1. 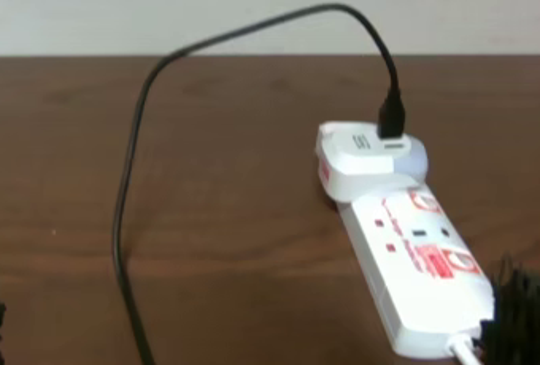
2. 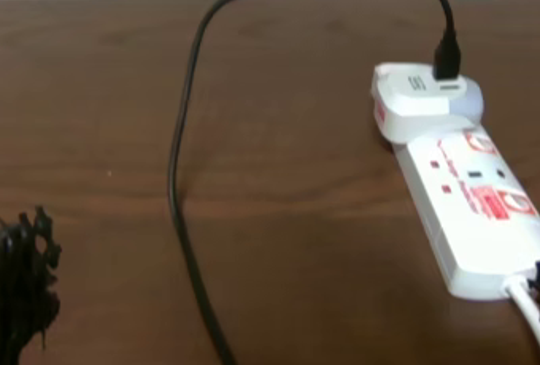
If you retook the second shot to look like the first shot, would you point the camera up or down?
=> up
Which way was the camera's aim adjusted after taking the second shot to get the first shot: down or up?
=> up
